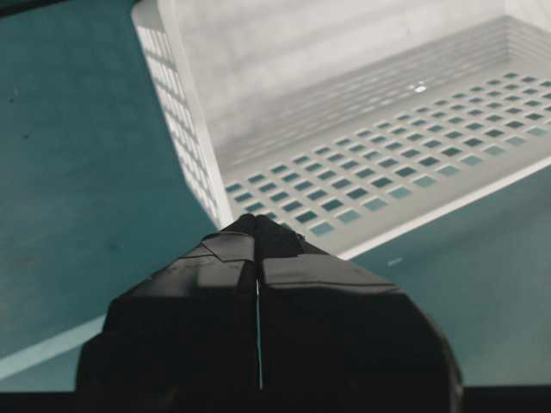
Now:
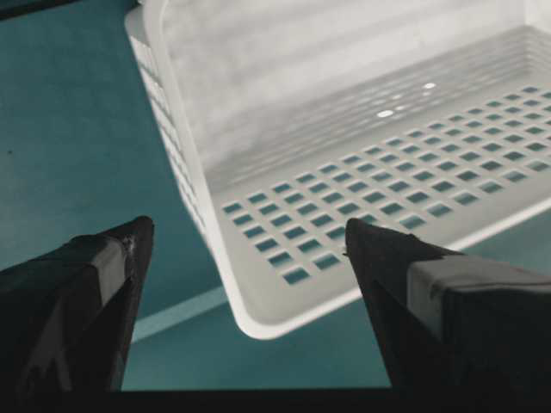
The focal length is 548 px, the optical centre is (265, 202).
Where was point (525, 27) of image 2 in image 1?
[505, 17]
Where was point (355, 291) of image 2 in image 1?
[348, 252]
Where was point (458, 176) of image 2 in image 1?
[442, 152]
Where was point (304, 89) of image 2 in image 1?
[298, 76]
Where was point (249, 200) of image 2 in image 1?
[248, 180]
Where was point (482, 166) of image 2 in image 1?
[465, 143]
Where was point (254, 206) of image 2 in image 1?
[253, 186]
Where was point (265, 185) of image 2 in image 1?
[263, 167]
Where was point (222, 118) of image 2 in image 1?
[222, 104]
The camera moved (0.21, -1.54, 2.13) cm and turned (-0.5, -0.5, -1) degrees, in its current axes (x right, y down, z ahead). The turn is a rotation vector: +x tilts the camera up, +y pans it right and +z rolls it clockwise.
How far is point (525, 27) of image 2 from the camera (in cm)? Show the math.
Same point in image 1: (505, 17)
Lens distortion: small
Without the rotation = (505, 17) rotated by (0.5, 0.5, 1) degrees = (515, 15)
Disparity in y = 15 − 27 = -12 px
Pixels from centre = 15 − 202 = -187 px
Depth = (focal length × move down − pixels from centre × move ahead) / disparity = (548 × (-1.54) − (-187) × 2.13) / (-12) = (-843.92 − (-398.31)) / (-12) = -445.61 / (-12) = 37.1 cm
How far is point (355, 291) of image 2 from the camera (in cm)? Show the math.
Same point in image 1: (348, 252)
Lens distortion: small
Without the rotation = (348, 252) rotated by (0.5, 0.5, 1) degrees = (352, 249)
Disparity in y = 249 − 291 = -42 px
Pixels from centre = 249 − 202 = 47 px
Depth = (focal length × move down − pixels from centre × move ahead) / disparity = (548 × (-1.54) − 47 × 2.13) / (-42) = (-843.92 − 100.11) / (-42) = -944.03 / (-42) = 22.5 cm
